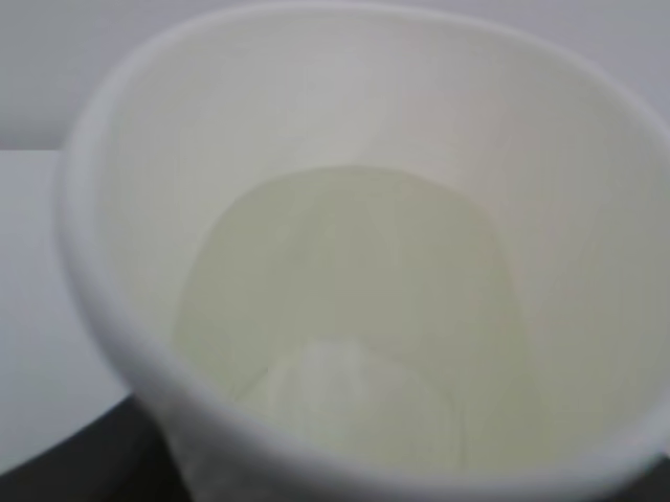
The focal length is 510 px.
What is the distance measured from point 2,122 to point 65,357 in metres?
0.212

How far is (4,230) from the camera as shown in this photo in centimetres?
27.1

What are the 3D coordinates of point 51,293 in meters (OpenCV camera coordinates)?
(-0.131, 0.028, 0.241)

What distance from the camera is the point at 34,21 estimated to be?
0.305m

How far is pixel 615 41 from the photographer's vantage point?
1.152 ft

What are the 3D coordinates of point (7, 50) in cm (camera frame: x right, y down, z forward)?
(-19.9, -11.1, 31.5)

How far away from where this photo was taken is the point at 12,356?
212 millimetres

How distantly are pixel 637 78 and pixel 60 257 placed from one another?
1.285 feet

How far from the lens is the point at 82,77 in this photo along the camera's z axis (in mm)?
333

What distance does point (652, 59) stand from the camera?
36.3 centimetres

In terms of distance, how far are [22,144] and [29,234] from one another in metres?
0.120

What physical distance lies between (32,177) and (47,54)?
0.077 meters

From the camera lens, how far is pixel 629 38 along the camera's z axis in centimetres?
35.0

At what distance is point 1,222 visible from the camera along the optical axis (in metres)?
0.276

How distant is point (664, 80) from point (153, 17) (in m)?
0.353

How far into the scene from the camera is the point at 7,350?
0.214 metres

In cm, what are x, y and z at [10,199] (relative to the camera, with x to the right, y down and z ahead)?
(-18.3, -2.0, 29.3)
